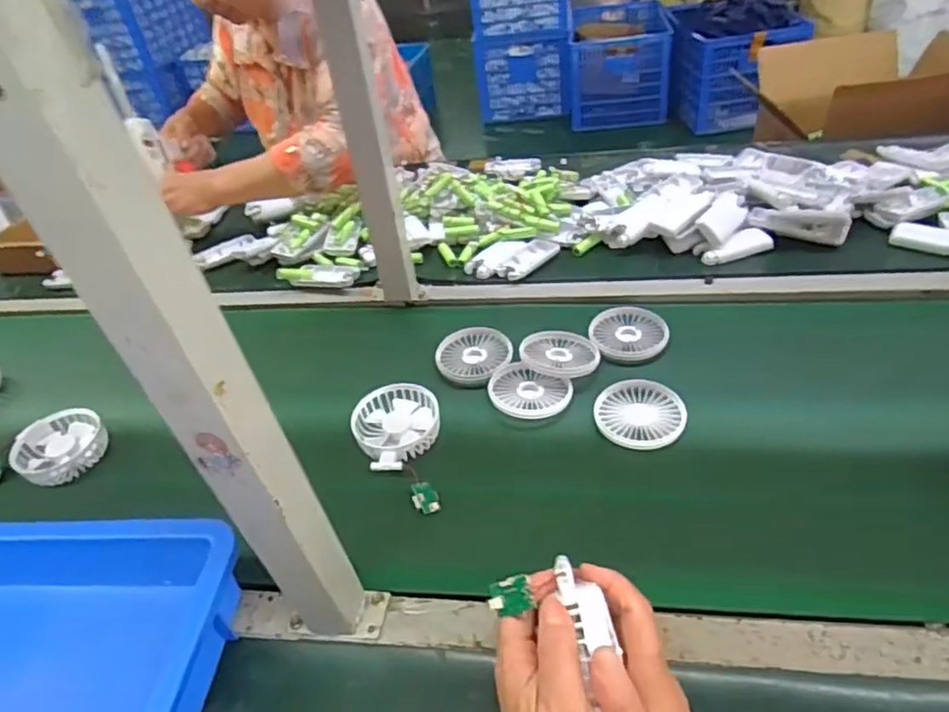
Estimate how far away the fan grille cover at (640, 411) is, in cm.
64.6
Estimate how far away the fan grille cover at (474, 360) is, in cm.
73.4
